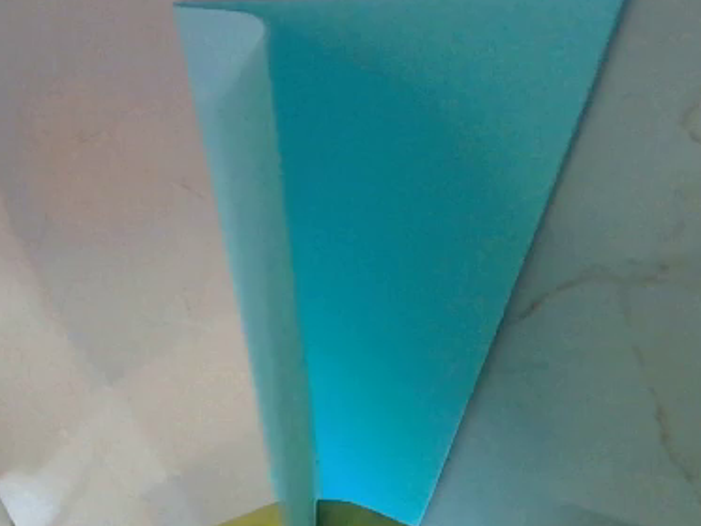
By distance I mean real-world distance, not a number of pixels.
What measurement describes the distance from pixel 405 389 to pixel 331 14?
57 millimetres

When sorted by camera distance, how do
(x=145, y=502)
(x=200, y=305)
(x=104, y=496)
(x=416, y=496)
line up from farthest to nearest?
1. (x=104, y=496)
2. (x=145, y=502)
3. (x=200, y=305)
4. (x=416, y=496)

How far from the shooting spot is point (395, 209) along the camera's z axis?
3.97 inches

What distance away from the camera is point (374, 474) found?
0.13 meters

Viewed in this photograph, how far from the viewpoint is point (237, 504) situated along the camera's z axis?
0.20 metres

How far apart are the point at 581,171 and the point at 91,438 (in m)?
0.27

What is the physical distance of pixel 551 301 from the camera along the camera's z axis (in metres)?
0.09

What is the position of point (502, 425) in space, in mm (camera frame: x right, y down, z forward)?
(22, 24, 108)

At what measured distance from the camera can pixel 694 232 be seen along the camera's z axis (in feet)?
0.25

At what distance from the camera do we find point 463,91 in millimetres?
86

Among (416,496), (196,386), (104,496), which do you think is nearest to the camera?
(416,496)

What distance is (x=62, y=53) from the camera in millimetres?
164

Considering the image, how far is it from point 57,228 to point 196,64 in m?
0.11

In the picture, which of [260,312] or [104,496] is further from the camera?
[104,496]

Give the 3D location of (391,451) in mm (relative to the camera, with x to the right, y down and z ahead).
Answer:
(7, 33, 128)

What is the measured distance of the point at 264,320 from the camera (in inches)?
5.63

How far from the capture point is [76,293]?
0.753 feet

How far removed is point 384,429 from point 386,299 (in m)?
0.03

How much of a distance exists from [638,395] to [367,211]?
4.2 cm

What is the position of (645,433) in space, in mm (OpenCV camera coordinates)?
(35, 20, 90)

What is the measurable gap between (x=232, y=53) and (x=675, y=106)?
2.71 inches

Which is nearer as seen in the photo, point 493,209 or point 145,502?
point 493,209

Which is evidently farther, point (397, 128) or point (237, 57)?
point (237, 57)
